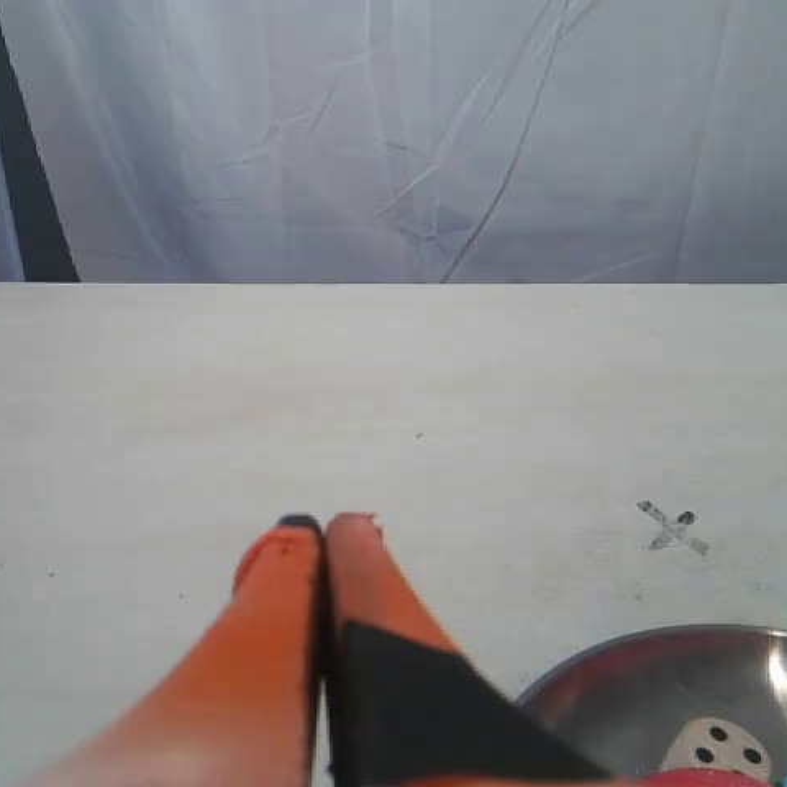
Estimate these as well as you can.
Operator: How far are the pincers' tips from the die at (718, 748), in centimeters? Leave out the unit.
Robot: 22.3
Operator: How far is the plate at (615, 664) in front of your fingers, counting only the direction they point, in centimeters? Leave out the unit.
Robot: 16.1
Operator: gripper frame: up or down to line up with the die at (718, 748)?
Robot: down
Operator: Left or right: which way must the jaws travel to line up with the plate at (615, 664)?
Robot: right
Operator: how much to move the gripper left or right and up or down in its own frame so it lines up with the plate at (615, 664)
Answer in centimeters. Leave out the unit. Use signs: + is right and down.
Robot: 11.7, 15.7
